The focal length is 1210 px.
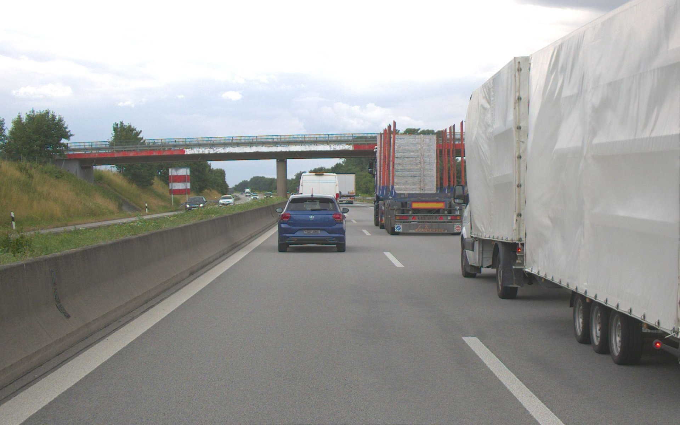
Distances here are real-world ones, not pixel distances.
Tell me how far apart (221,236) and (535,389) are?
745 inches

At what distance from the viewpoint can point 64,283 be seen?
39.4 feet

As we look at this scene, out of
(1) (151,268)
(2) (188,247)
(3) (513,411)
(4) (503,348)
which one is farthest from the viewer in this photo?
(2) (188,247)

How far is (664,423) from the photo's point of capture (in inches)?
317

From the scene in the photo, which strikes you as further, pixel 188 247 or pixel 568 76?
pixel 188 247

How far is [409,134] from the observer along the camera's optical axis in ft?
165

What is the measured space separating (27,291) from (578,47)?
5710 mm

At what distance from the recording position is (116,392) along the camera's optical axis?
30.4 feet

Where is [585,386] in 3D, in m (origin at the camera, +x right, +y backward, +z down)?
(1.96, -9.57, 1.40)

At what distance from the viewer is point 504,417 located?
8.32m

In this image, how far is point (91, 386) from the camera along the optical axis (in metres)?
9.60

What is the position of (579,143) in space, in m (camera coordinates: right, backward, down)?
(2.36, -11.84, -0.62)

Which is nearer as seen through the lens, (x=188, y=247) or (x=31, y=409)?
(x=31, y=409)

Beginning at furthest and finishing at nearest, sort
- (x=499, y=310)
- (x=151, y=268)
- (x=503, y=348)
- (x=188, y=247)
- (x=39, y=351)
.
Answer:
(x=188, y=247) → (x=151, y=268) → (x=499, y=310) → (x=503, y=348) → (x=39, y=351)

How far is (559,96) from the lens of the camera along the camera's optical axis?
12.8 meters

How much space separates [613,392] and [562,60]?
4571 mm

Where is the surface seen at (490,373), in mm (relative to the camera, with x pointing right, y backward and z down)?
(1279, -10169, 1375)

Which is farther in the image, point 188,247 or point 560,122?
point 188,247

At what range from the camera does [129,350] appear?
11714 millimetres

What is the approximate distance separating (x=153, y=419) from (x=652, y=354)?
400cm

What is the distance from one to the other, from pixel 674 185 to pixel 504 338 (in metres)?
4.12

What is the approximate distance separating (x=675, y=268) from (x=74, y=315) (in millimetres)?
6047

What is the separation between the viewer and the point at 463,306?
16248 millimetres
